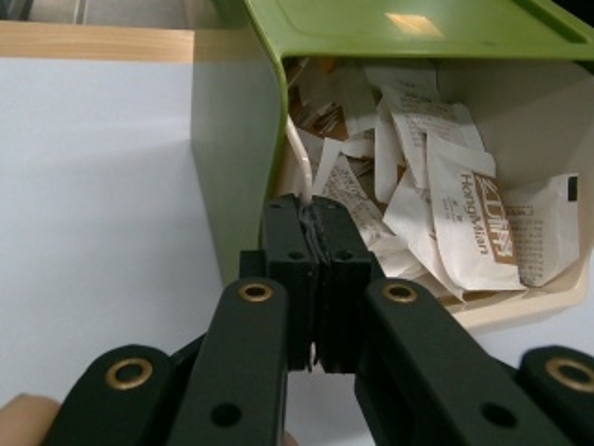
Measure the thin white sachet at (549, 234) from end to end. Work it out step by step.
Real span ≈ 3.9 cm
Endpoints: (539, 183), (558, 274)
Apparent span = √((558 - 539)² + (274 - 183)²) = 93 px
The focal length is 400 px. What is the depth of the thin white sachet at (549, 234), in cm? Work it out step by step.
Depth = focal length × real span / apparent span = 400 × 3.9 / 93 = 16.8 cm
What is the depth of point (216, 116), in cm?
17.8
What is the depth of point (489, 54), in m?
0.123
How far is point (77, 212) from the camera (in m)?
0.218
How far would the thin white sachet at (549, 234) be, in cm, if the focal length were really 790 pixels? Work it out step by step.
Depth = focal length × real span / apparent span = 790 × 3.9 / 93 = 33.1 cm
